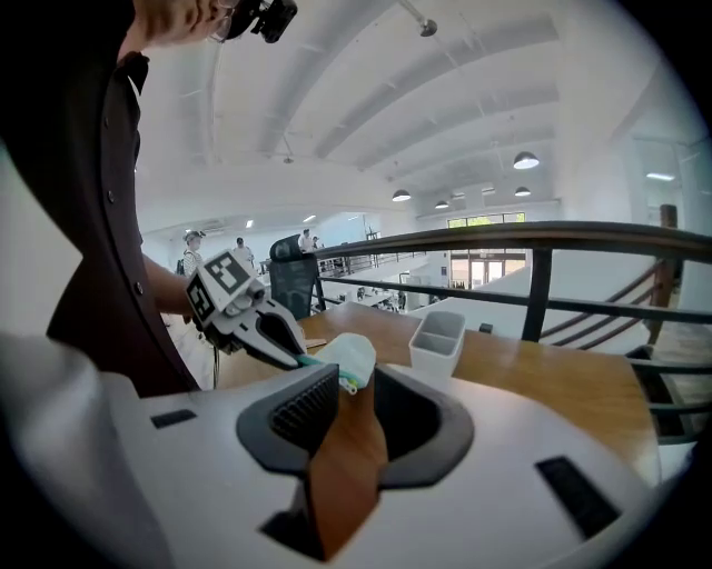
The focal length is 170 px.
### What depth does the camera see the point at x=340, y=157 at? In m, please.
4.18 m

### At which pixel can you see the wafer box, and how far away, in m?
wafer box not found

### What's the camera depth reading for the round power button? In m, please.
not visible

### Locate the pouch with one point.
x=350, y=353

